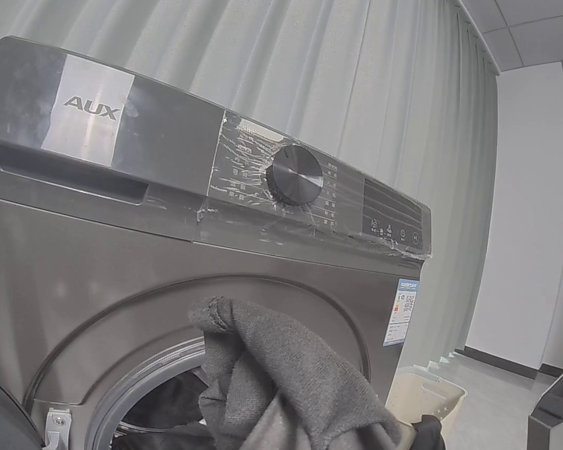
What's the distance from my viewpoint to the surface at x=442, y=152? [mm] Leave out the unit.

1442

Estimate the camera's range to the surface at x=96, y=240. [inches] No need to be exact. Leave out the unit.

7

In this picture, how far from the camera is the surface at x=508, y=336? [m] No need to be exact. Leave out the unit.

1.73

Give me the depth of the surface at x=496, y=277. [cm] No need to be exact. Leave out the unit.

192

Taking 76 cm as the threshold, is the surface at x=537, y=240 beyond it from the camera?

yes

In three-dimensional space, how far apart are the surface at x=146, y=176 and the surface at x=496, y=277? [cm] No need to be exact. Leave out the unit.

268

